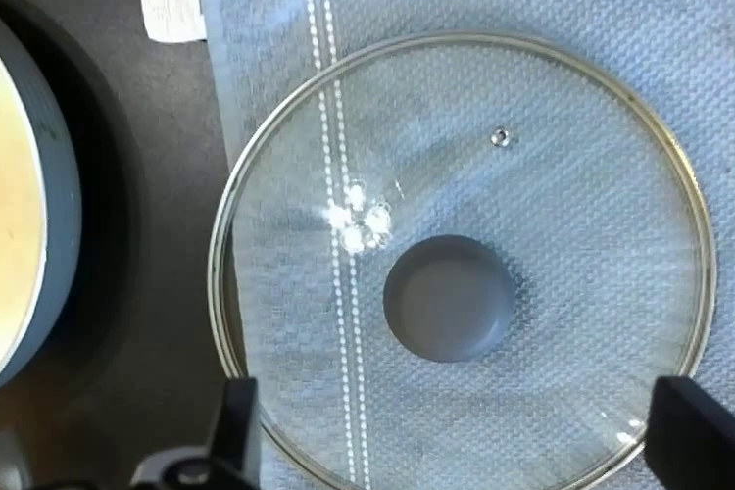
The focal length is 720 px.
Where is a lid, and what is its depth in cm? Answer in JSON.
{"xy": [465, 255], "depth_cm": 33.6}
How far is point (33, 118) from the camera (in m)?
0.355
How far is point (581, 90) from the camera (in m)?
0.357
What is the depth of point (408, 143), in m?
0.374
